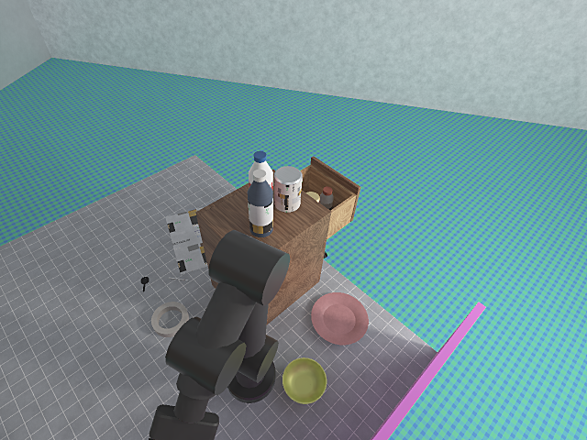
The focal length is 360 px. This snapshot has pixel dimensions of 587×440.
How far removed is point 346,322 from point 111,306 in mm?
761

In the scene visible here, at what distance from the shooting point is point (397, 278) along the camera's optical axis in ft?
7.126

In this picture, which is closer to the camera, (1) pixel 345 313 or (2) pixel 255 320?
(2) pixel 255 320

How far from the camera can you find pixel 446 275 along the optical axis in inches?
86.65

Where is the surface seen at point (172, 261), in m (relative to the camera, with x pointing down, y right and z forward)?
(0.150, -0.434, 1.297)

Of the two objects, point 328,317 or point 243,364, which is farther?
point 328,317

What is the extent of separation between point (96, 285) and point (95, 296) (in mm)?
44

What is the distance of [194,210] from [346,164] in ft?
5.574

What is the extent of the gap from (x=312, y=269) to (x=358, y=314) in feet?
0.709

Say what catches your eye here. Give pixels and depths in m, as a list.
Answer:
- plate (339, 318): 1.168 m
- can (287, 189): 0.929 m
- bottle (260, 205): 0.847 m

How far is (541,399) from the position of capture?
1.731 meters

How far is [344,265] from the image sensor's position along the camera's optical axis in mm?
2220

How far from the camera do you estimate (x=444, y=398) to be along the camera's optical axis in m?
1.715

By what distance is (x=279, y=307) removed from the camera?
1.136m

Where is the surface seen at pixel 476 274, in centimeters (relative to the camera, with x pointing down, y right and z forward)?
(33.6, 112.5, 221.5)

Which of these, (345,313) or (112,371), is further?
(345,313)

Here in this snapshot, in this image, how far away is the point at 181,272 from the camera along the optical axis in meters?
1.266

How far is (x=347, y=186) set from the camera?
3.730ft
